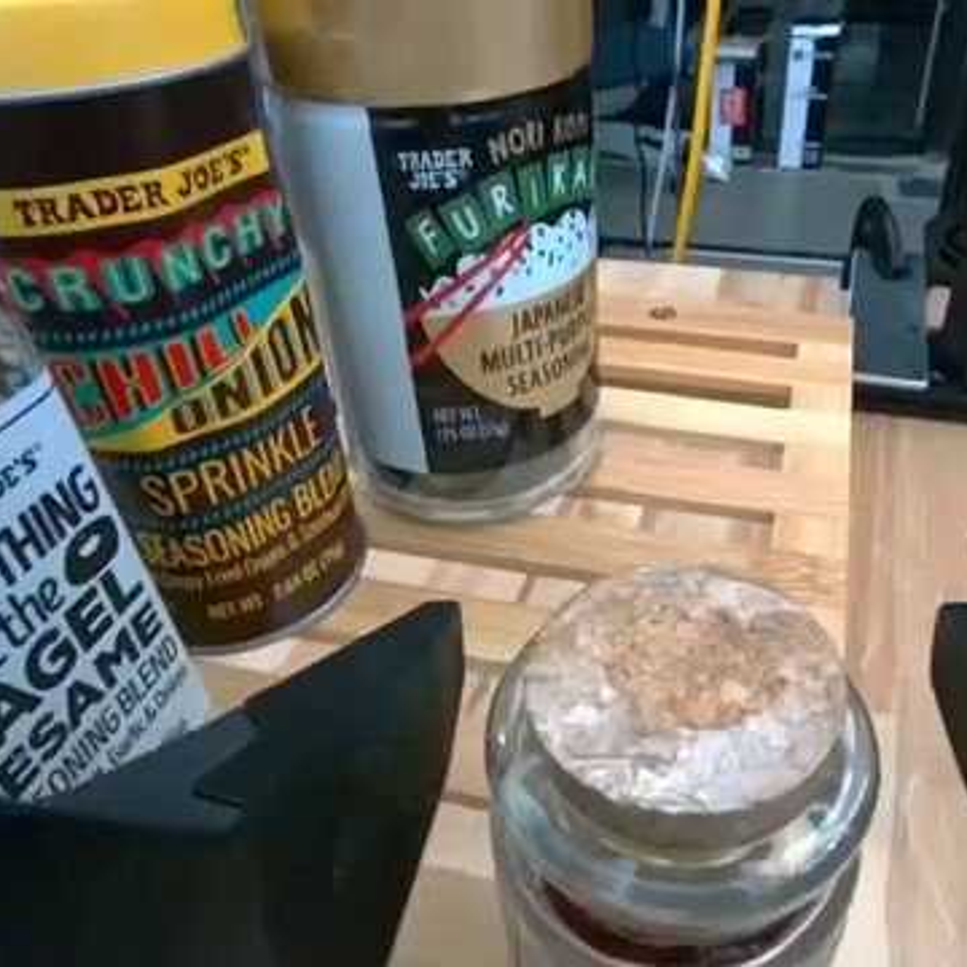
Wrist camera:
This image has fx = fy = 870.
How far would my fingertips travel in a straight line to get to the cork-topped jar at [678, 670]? 0.025 m
